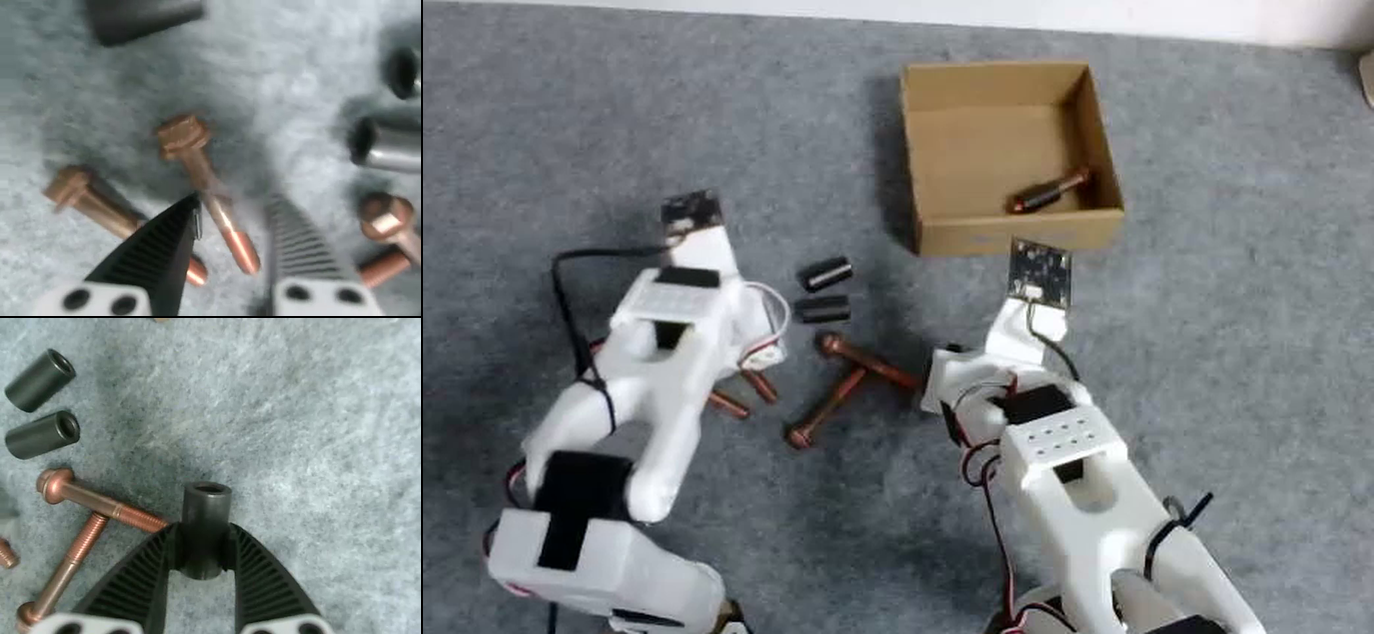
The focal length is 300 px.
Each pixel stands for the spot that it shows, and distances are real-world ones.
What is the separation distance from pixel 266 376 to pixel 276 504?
0.06 m

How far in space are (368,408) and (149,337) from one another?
4.46 inches

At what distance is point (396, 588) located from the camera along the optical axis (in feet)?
0.41

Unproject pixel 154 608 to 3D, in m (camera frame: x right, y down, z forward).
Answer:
(-0.018, 0.037, 0.083)

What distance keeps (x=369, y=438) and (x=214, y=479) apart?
0.07m

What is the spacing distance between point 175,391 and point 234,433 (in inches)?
1.53

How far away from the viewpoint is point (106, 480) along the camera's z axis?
0.520 ft

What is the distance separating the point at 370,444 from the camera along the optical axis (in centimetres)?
12.7

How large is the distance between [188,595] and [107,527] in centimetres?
5.5

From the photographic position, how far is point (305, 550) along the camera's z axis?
0.13 metres

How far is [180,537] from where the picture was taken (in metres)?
0.12

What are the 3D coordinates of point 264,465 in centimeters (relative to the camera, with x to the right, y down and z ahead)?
(2.1, -0.5, 13.7)

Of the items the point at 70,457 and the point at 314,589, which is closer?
the point at 314,589

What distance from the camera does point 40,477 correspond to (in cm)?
15.6

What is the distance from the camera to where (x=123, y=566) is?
0.09m

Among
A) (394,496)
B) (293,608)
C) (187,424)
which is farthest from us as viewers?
(187,424)

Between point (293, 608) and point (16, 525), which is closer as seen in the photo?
point (293, 608)

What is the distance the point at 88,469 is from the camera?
0.16 m

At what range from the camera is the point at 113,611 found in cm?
7.9

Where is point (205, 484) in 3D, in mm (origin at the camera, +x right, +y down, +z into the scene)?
(-6, 3, 122)

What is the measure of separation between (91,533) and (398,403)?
156 mm

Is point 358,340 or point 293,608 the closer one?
point 293,608

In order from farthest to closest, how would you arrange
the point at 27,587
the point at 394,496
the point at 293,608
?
the point at 27,587 > the point at 394,496 > the point at 293,608
